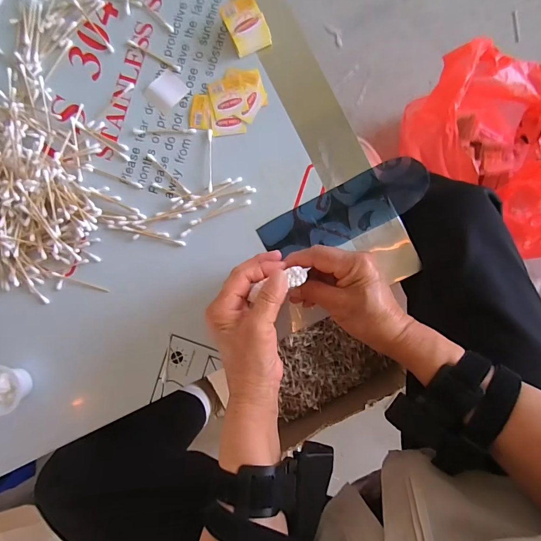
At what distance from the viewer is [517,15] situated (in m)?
0.810

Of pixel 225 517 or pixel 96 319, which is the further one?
pixel 96 319

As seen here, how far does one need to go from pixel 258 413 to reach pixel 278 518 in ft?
0.276

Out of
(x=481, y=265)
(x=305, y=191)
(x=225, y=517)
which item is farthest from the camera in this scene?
(x=305, y=191)

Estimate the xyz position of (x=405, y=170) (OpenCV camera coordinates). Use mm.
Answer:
(150, -111, 390)

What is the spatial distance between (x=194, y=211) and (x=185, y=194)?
23mm

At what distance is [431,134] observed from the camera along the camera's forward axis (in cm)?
60.1

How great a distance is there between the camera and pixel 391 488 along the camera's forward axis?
1.000 ft

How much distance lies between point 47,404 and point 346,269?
38.9cm

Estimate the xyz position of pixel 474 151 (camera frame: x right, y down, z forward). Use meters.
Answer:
(0.451, -0.261, 0.772)

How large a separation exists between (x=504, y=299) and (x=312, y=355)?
516 millimetres

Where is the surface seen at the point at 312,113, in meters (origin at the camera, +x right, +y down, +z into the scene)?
(0.048, -0.177, 0.402)

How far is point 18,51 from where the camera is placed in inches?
16.98

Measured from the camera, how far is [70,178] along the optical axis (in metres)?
0.420

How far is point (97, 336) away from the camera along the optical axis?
42.8 cm

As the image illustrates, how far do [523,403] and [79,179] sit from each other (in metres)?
0.486

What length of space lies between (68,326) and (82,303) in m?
0.033

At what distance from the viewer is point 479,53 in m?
0.556

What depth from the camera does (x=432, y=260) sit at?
37.6 cm

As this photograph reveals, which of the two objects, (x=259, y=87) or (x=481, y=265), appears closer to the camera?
(x=481, y=265)

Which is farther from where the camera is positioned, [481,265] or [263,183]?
[263,183]

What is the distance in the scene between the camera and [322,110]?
400 mm

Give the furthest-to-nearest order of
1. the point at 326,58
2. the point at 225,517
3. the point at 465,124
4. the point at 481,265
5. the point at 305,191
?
the point at 326,58
the point at 465,124
the point at 305,191
the point at 481,265
the point at 225,517
